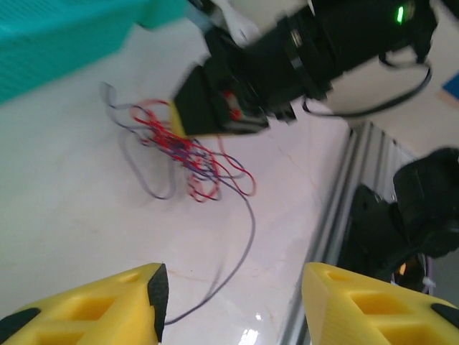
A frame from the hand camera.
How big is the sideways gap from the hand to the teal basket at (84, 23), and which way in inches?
left 5.4 in

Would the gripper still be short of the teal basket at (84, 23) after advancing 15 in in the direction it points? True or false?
false

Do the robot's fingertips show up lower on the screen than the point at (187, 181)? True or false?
true

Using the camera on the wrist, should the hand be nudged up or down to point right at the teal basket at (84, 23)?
up

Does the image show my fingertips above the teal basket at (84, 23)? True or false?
false

